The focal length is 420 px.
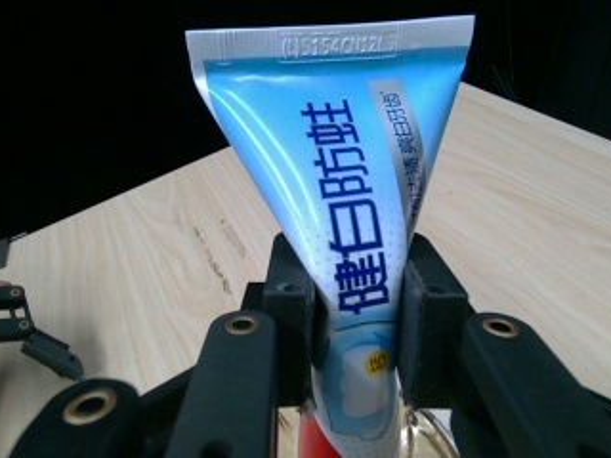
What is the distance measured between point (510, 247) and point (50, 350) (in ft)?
1.002

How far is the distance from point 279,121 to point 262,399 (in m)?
0.056

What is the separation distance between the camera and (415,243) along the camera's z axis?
93mm

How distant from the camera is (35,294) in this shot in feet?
1.133

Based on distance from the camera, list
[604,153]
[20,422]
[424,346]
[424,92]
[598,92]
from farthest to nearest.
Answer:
[598,92] → [604,153] → [20,422] → [424,92] → [424,346]

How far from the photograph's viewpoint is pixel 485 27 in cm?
115.9

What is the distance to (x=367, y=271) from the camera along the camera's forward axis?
8.4 centimetres

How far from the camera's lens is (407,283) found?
8.3 cm

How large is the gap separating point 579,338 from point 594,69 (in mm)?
1125

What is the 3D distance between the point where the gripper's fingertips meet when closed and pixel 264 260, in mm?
213

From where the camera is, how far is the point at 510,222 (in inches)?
11.84

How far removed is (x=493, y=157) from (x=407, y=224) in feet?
1.024

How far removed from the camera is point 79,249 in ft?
1.237

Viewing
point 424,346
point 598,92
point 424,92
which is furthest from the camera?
point 598,92

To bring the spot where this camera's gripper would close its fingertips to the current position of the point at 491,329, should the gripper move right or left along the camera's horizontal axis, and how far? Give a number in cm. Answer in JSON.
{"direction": "right", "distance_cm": 2.3}

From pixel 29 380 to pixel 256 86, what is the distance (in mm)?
294

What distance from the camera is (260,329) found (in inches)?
2.83

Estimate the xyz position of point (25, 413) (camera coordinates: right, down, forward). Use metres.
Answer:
(-0.179, 0.118, 0.264)

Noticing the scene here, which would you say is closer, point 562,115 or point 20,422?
point 20,422

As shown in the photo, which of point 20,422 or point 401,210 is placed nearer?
point 401,210

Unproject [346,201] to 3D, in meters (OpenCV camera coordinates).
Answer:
(0.008, -0.006, 0.084)

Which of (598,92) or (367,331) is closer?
(367,331)

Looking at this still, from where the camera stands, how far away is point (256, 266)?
317mm

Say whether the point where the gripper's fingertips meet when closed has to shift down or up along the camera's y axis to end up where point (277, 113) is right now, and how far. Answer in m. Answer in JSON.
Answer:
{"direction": "up", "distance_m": 0.031}

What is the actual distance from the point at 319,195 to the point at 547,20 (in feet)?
4.284

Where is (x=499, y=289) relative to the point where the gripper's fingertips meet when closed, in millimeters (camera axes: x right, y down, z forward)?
(114, 32, 150)

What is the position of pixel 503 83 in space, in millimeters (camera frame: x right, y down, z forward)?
(584, -432, 1217)
